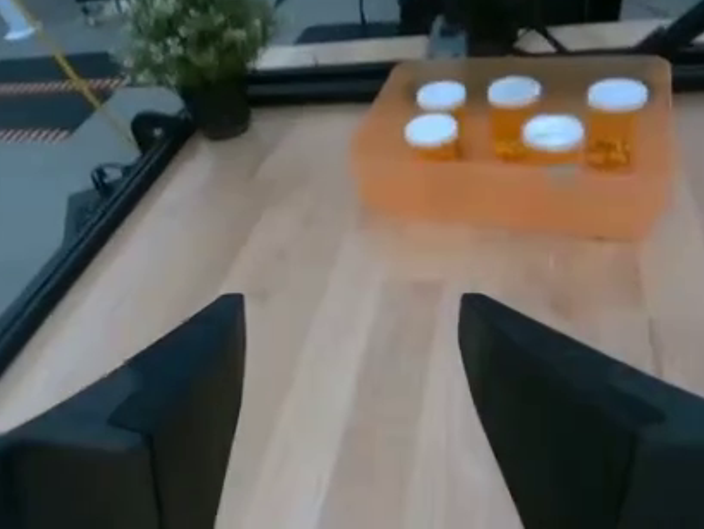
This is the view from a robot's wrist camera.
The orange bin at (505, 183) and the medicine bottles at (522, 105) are 10.1 cm apart.
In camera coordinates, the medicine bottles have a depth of 49.3 cm.
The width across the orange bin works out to 24.8 cm.
